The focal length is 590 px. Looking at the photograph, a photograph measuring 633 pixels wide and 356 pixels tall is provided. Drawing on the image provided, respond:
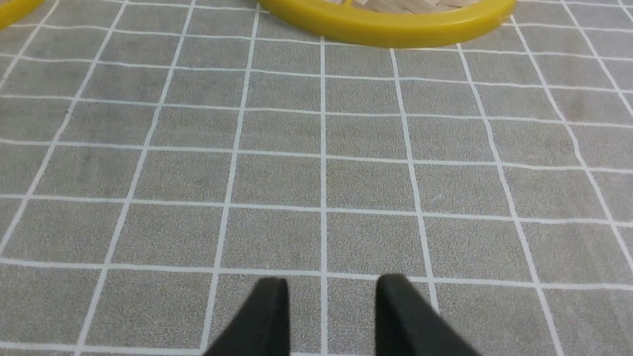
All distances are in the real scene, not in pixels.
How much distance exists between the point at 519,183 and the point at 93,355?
223mm

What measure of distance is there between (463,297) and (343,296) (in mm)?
53

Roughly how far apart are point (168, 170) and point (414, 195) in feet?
0.423

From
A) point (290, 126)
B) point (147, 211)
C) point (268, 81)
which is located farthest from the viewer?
point (268, 81)

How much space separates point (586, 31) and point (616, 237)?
0.210 m

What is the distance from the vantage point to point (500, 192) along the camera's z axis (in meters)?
0.313

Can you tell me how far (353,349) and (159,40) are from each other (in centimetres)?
25.8

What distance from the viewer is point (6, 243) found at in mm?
269

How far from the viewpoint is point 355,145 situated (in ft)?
1.097

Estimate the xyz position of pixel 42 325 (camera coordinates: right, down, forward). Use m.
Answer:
(-0.111, 0.060, 0.241)

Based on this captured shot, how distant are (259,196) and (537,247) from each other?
13.7 centimetres

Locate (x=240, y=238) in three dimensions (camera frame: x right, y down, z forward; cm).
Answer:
(-3.6, 2.9, 28.0)

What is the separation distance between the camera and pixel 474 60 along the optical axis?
15.99 inches

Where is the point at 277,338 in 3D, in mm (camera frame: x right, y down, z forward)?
(-6, 25, 94)

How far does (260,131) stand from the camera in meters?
0.339

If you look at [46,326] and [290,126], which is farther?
[290,126]

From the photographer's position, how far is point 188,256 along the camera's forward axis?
10.66 inches

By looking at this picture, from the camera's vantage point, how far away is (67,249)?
269 mm

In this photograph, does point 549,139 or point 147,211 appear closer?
point 147,211

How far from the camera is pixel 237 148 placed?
0.326 meters

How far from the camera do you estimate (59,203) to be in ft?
0.947

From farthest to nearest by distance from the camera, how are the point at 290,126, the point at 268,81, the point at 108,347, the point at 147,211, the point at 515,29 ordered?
the point at 515,29 > the point at 268,81 > the point at 290,126 > the point at 147,211 > the point at 108,347

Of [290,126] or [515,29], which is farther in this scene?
[515,29]
